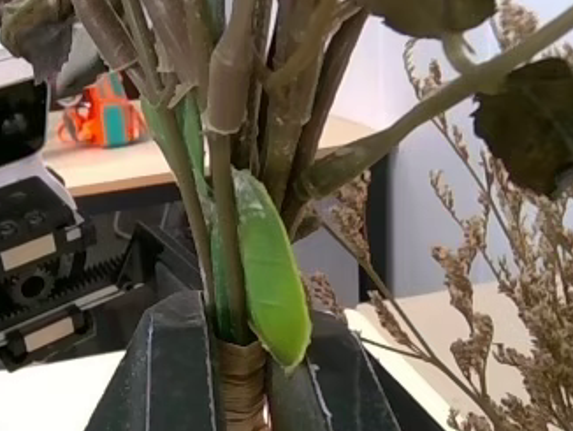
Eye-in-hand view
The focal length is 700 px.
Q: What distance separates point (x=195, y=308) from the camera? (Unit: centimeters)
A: It's about 8.8 centimeters away.
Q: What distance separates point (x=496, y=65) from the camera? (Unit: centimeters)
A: It's about 9.1 centimeters away.
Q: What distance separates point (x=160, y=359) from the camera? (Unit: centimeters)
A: It's about 7.6 centimeters away.
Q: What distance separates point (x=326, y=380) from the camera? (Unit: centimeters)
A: It's about 7.5 centimeters away.
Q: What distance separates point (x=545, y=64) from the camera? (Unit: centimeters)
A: It's about 9.3 centimeters away.
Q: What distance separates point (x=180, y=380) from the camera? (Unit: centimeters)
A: It's about 7.2 centimeters away.
